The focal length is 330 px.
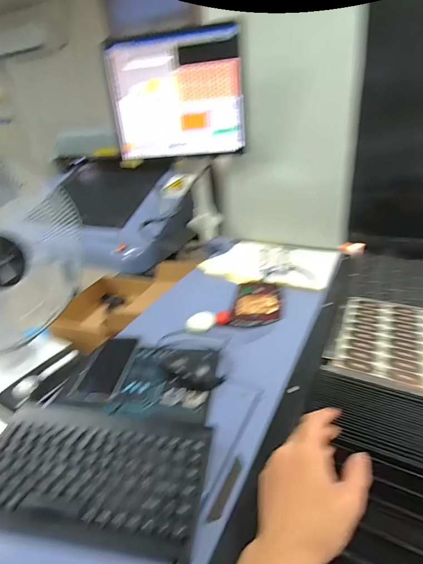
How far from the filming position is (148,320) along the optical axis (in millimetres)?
717

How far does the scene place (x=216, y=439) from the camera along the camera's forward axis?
45.0 centimetres

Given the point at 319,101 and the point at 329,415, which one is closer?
the point at 329,415

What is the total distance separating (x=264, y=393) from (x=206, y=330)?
0.219 metres

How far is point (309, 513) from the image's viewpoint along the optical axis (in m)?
0.279

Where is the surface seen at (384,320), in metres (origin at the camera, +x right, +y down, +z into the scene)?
(0.355, 0.078, 0.670)

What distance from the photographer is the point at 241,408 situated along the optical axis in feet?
1.621

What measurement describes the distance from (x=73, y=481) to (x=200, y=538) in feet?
0.524

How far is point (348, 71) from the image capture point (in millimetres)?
834

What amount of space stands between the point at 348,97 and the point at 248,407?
820mm

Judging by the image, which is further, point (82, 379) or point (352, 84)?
point (352, 84)

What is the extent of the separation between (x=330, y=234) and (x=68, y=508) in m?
0.906

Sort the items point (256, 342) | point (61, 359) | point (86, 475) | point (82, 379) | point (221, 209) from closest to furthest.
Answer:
point (86, 475)
point (82, 379)
point (256, 342)
point (61, 359)
point (221, 209)

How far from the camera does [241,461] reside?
419 mm

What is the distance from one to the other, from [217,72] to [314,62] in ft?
0.830

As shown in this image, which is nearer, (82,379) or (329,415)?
(329,415)

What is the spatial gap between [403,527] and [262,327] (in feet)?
1.261

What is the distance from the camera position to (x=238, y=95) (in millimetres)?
863

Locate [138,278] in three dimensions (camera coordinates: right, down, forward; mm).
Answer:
(-331, -16, 1478)

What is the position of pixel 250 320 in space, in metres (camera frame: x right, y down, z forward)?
(0.088, 0.087, 0.731)

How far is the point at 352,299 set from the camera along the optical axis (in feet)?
2.459

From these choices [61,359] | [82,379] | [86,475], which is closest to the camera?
[86,475]

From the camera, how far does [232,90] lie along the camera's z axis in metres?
0.860
